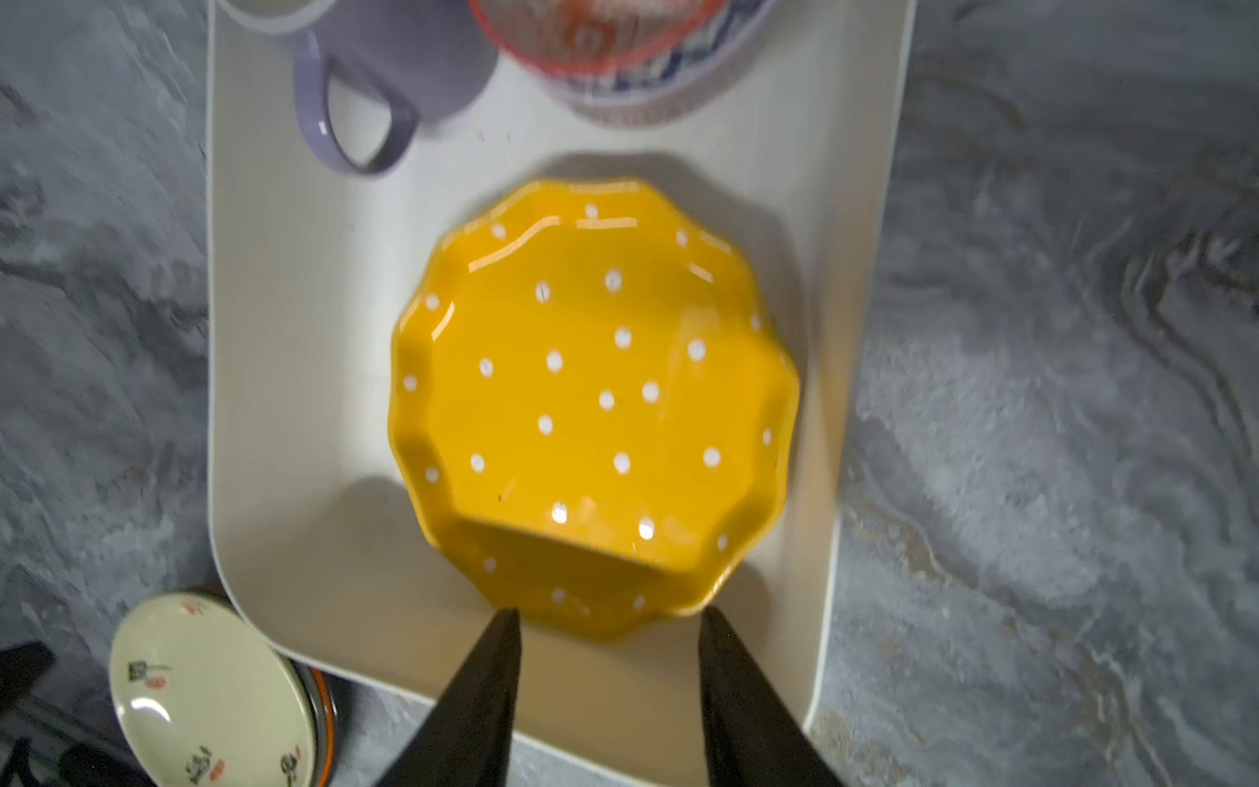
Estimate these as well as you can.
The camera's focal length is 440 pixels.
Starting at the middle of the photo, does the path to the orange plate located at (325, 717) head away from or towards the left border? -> Towards
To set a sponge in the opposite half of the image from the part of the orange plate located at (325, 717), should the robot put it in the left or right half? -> Right
